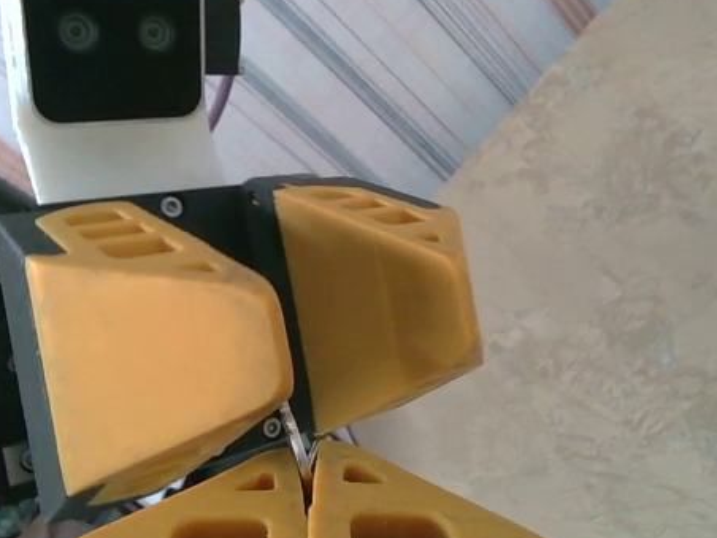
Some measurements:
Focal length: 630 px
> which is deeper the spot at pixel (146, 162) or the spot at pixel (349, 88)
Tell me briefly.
The spot at pixel (349, 88) is more distant.
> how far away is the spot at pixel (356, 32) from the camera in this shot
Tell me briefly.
0.653m from the camera.
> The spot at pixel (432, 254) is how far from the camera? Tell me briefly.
That's 0.101m.
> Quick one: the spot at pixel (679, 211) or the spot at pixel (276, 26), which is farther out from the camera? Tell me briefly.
The spot at pixel (276, 26) lies farther out.
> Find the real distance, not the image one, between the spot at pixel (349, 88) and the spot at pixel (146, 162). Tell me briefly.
Around 0.549m, point to point.
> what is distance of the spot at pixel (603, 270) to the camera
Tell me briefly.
That's 0.467m.
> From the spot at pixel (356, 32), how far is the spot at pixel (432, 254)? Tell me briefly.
About 0.606m.
